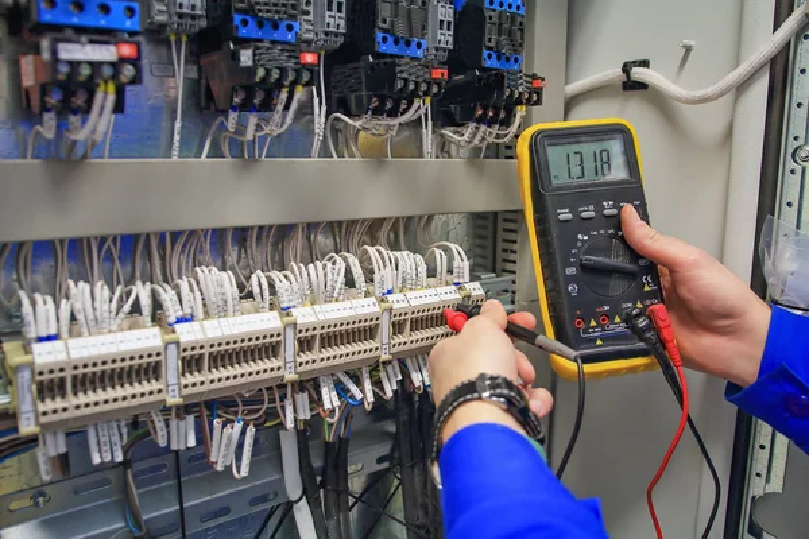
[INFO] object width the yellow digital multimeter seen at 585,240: 9 cm
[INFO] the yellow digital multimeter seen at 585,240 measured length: 20 cm
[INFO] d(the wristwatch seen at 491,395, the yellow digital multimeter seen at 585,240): 19 cm
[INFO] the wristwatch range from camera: 54 cm
